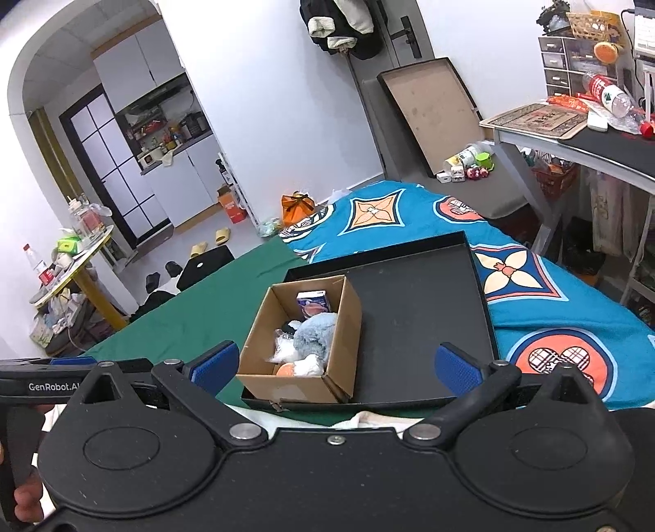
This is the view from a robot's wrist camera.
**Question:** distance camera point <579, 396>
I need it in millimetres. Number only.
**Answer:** 61

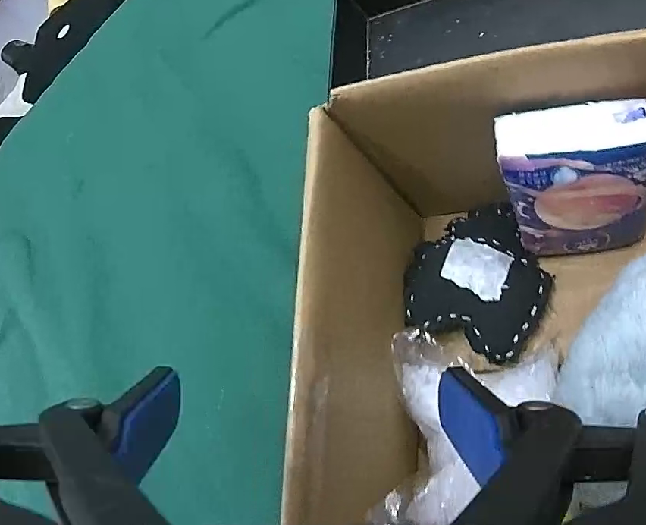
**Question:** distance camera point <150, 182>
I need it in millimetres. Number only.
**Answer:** 389

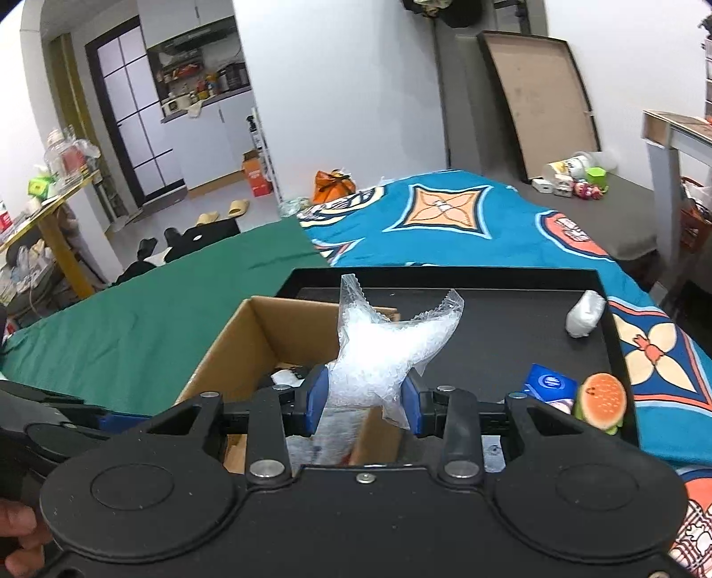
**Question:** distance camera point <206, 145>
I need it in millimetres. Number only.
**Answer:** 2293

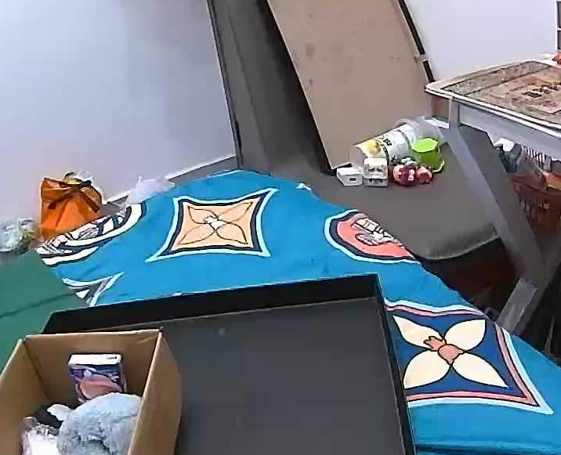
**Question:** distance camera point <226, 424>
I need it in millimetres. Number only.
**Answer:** 546

